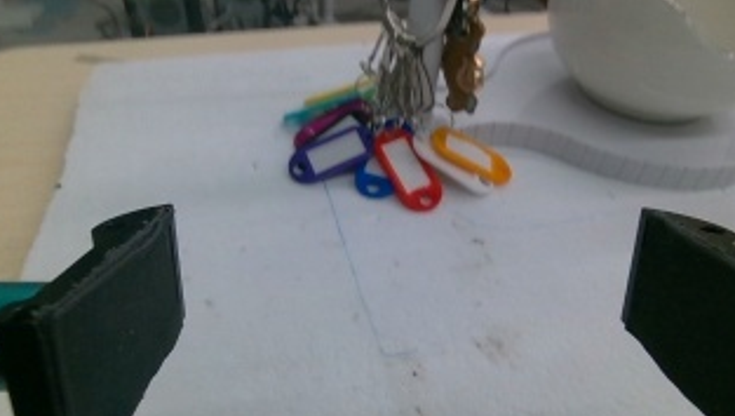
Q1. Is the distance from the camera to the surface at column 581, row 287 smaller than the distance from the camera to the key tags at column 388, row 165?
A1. Yes

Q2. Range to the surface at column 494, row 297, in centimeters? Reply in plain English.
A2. Along the camera's viewing axis, the surface at column 494, row 297 is 21.6 cm out.

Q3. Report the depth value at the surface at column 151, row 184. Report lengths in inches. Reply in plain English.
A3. The surface at column 151, row 184 is at a depth of 10.1 in.

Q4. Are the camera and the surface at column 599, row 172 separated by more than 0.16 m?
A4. Yes

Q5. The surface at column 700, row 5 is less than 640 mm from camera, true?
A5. Yes

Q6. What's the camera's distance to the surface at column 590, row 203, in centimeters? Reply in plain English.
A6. The camera sees the surface at column 590, row 203 at a depth of 26.4 cm.

